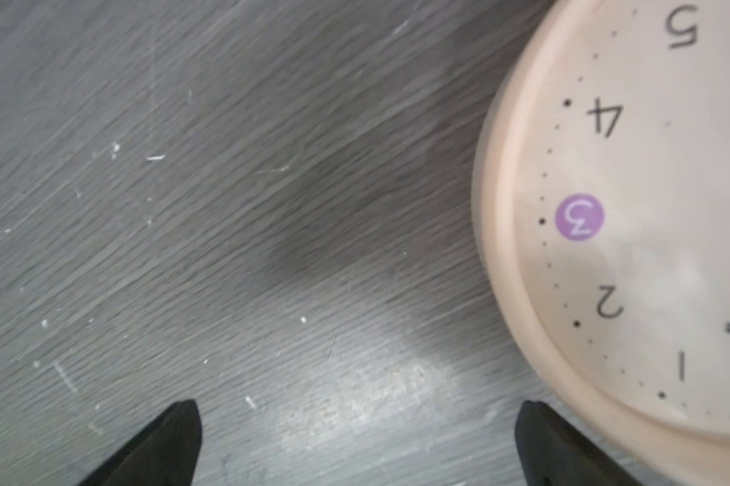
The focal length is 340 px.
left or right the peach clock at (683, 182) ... right
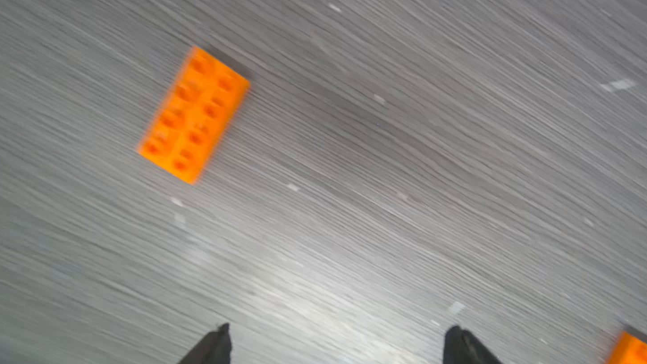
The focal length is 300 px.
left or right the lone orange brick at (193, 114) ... left
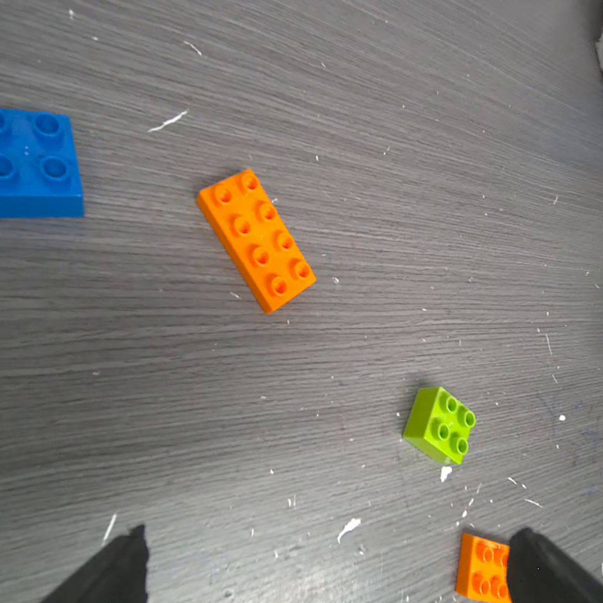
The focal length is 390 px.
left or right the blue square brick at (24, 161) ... left
